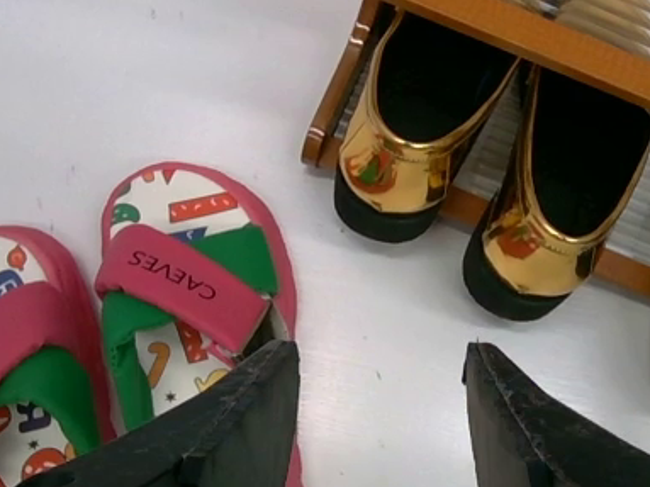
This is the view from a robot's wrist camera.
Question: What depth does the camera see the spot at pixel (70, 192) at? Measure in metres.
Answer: 0.457 m.

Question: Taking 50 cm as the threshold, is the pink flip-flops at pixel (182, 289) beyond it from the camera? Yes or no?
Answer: no

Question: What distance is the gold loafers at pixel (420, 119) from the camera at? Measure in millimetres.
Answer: I'd say 350 mm.

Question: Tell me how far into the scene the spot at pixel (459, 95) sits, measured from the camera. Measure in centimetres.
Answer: It's 36.8 cm away.

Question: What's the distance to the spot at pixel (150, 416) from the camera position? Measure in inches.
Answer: Roughly 14.7 in.

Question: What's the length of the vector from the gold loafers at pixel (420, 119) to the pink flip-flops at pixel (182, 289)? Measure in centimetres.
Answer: About 15.1 cm, straight-line.

